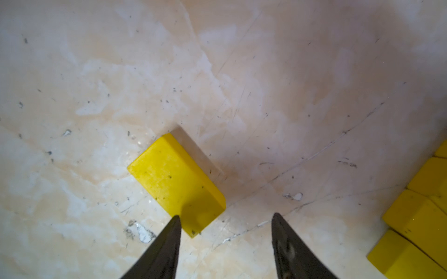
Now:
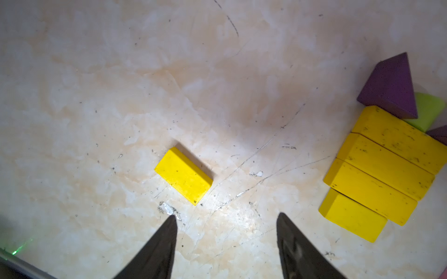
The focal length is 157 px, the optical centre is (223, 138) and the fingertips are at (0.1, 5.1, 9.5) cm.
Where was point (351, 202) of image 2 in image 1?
[423, 257]
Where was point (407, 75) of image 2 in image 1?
out of view
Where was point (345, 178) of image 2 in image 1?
[424, 222]
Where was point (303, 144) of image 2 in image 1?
[367, 162]
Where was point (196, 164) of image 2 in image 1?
[202, 169]
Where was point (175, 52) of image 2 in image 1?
out of view
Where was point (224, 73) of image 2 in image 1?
[275, 26]
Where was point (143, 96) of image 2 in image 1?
[126, 32]
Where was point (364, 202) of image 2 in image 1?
[438, 259]
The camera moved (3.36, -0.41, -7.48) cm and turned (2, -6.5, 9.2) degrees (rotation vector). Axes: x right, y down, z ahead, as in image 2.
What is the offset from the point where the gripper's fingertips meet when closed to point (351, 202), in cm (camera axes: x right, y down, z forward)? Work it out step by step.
Match in image 1: (423, 257)
Lens distortion: small
With the camera's turn undone = (423, 257) rotated by (-2, 6.5, -9.2) degrees = (507, 247)
Shift in x = 507 - 351 = 156 px
Pixels from centre = 507 - 223 = 284 px
Depth = (focal length * move right - pixels from centre * move ahead) / shift = (157 * 3.36 - 284 * (-7.48)) / 156 = (527.52 - (-2124.32)) / 156 = 2651.84 / 156 = 17.0 cm
Right of the camera: about 13.9 cm
Down from the camera: about 6.6 cm
Offset = (right, down, depth) - fingertips = (13.9, 6.6, 17.0) - (0.1, 5.1, 9.5) = (13.8, 1.5, 7.5) cm
Between the fingers? no
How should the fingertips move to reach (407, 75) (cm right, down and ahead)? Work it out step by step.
Match in image 1: out of view, so can't triangulate
Depth by eye: about 14.5 cm
Right of the camera: about 17.1 cm
Down from the camera: about -5.4 cm
Offset = (right, down, depth) - fingertips = (17.1, -5.4, 14.5) - (0.1, 5.1, 9.5) = (17.0, -10.5, 5.0) cm
Between the fingers? no
